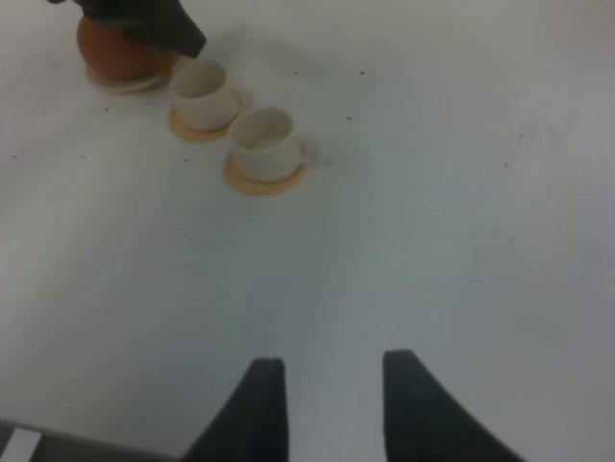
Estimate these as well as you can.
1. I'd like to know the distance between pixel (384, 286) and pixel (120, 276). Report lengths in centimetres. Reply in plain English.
Straight-line distance, pixel (384, 286) to pixel (120, 276): 20 centimetres.
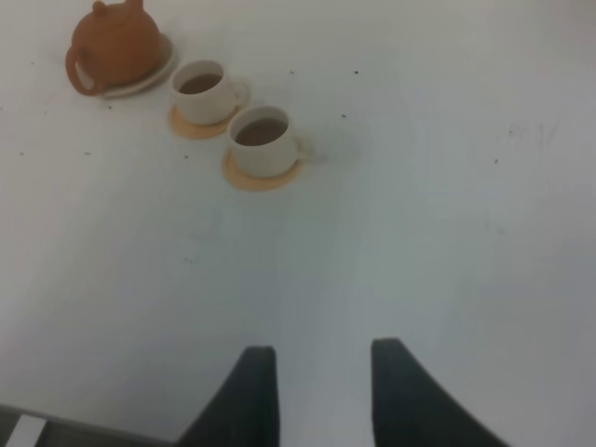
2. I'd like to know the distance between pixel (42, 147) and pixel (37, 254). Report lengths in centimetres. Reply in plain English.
Straight-line distance, pixel (42, 147) to pixel (37, 254): 15 centimetres.
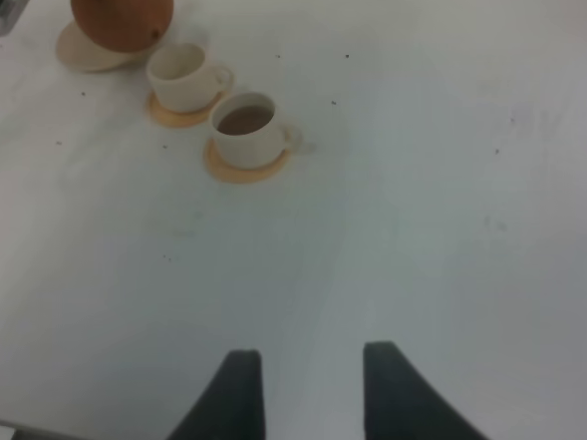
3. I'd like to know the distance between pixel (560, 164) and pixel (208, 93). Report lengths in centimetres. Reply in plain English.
Straight-line distance, pixel (560, 164) to pixel (208, 93): 31 centimetres.
